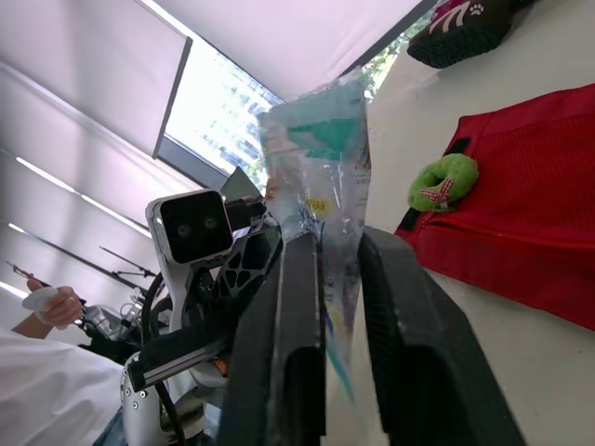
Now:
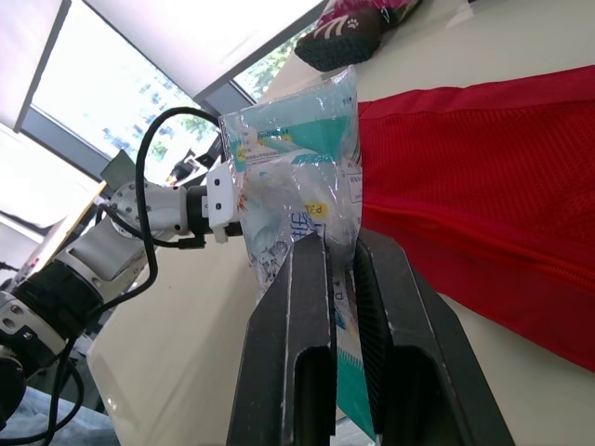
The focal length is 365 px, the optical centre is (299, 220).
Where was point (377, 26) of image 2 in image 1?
[507, 6]
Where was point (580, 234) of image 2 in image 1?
out of view
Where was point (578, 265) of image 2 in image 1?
out of view
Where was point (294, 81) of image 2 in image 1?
[406, 82]
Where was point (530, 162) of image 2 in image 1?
out of view
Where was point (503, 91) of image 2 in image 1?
out of view
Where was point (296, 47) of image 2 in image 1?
[408, 47]
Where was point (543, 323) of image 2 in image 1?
out of view
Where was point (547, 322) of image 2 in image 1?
out of view
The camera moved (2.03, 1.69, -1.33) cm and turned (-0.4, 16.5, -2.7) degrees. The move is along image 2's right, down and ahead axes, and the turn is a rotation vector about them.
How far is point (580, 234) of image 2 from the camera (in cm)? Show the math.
Same point in image 1: out of view, so can't triangulate
Depth ≈ 18.3 cm
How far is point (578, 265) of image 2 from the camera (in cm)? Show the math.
Same point in image 1: out of view, so can't triangulate
Depth ≈ 17.3 cm
